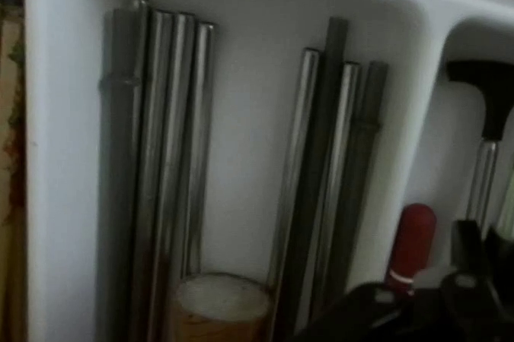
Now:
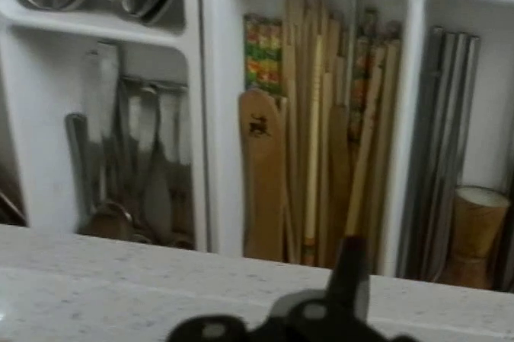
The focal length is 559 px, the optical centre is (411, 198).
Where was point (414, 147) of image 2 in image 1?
[108, 206]
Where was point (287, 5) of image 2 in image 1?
out of view
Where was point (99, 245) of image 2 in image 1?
out of view
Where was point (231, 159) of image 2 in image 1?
out of view
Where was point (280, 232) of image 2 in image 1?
out of view
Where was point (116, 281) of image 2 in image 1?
out of view
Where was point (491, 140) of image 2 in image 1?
[250, 202]
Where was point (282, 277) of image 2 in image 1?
out of view
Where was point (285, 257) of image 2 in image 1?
out of view
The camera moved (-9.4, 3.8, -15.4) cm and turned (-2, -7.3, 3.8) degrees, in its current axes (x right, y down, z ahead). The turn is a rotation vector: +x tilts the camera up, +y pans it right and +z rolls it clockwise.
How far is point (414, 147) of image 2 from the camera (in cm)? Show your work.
Same point in image 1: (108, 206)
Lens distortion: small
Corrected for the turn = (108, 206) rotated by (2, 7.3, -3.8) degrees = (195, 203)
Disparity in x = 195 - 414 = -219 px
Pixels from centre = 195 - 411 = -216 px
Depth = (focal length × move right - pixels from centre × move ahead) / disparity = (559 × (-9.4) - (-216) × (-15.4)) / (-219) = (-5254.6 - 3326.4) / (-219) = -8581 / (-219) = 39.2 cm
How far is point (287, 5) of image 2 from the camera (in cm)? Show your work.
Same point in image 1: out of view, so can't triangulate
Depth by eye ≈ 36.5 cm
